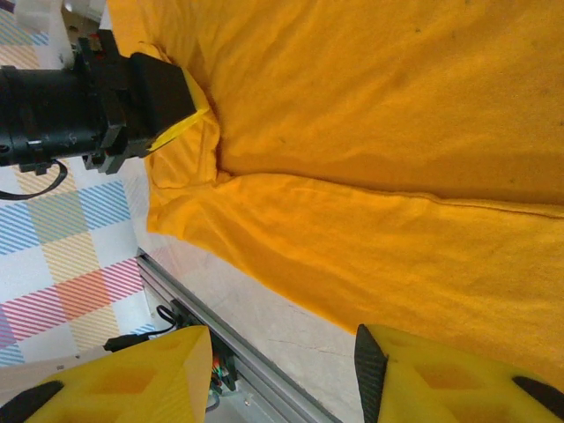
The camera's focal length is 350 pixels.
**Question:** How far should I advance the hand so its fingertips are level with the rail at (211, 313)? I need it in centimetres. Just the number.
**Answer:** 30.8

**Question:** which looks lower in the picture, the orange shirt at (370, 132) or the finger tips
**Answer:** The finger tips.

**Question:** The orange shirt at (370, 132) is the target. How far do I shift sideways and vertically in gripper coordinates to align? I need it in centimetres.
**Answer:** right by 4.8, up by 2.8

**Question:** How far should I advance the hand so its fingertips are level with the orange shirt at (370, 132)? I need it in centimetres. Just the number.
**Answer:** 12.1

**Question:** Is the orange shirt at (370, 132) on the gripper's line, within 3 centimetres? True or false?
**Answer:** False.

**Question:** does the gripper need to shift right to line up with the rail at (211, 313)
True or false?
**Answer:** False.

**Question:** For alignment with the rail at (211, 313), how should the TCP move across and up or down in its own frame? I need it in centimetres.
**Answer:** left by 9.6, down by 27.2

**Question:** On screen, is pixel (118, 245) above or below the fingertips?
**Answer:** Above.

